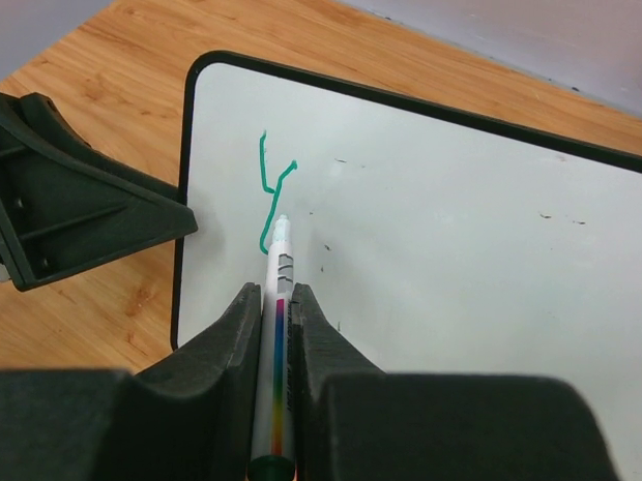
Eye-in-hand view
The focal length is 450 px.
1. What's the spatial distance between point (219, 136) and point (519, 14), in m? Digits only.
0.397
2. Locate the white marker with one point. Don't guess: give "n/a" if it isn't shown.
(282, 263)
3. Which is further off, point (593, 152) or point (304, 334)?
point (593, 152)
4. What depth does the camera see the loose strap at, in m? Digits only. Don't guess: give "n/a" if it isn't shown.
n/a
